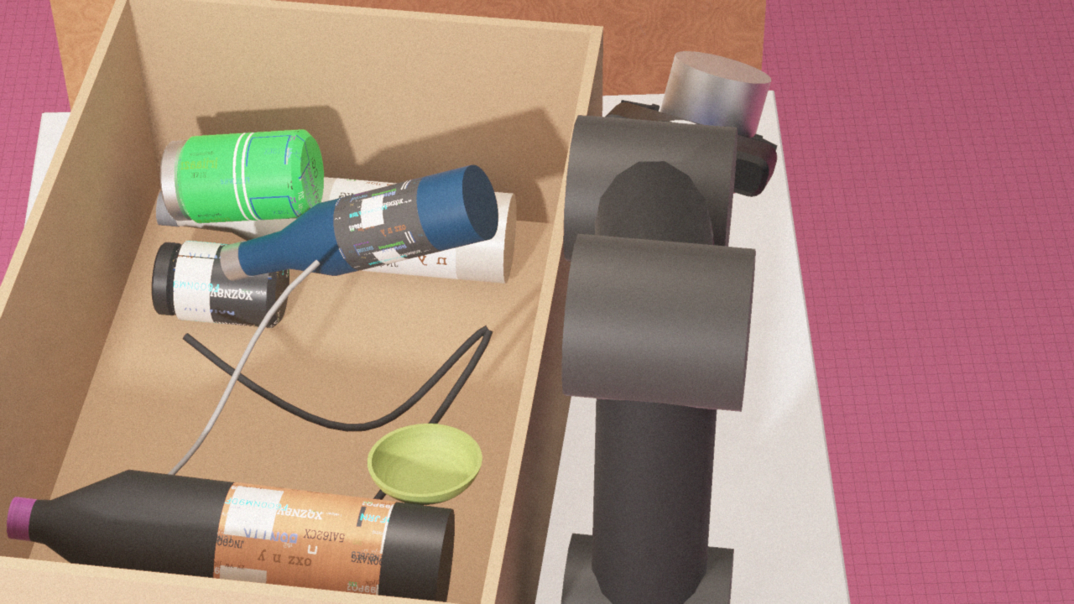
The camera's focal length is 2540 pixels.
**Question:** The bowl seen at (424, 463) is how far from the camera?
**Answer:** around 1.84 metres

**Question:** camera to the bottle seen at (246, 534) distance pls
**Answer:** around 1.75 metres

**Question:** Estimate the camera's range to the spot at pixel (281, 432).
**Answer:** around 2.04 metres

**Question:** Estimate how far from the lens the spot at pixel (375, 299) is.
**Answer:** around 2.14 metres

